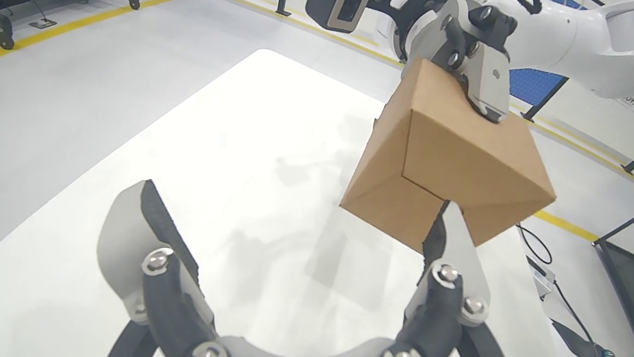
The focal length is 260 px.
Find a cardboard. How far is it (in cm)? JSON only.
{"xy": [430, 150], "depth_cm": 12.4}
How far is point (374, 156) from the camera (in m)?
0.140
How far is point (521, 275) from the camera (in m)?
0.383
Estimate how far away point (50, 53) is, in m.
1.316
